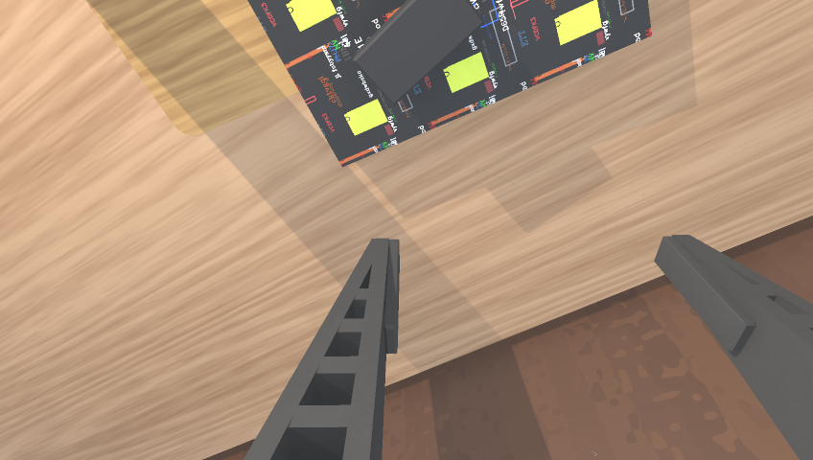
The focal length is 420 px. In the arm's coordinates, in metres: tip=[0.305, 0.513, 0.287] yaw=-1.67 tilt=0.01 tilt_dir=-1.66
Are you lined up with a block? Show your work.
Block: pixel (415, 43)
Spot straight below the gripper: (447, 64)
Gap right in the picture ≈ -0.022 m
Gap up in the picture ≈ 0.018 m
Picture right, in the arm's axes = (cos(yaw), sin(yaw)) = (cos(-1.67), sin(-1.67)) = (-0.099, -0.995)
Picture up, in the arm's axes = (-sin(yaw), cos(yaw)) = (0.995, -0.099)
Move = gap right * picture right + gap up * picture up = -0.022 * (-0.099, -0.995) + 0.018 * (0.995, -0.099) = (0.020, 0.020) m
Goal = tip + move = (0.305, 0.513) + (0.020, 0.020) = (0.325, 0.533) m
Length of the move = sqrt(0.020^2 + 0.020^2) = 0.028 m
Lined up (within 0.02 m)? 0.028 >= 0.02, so no
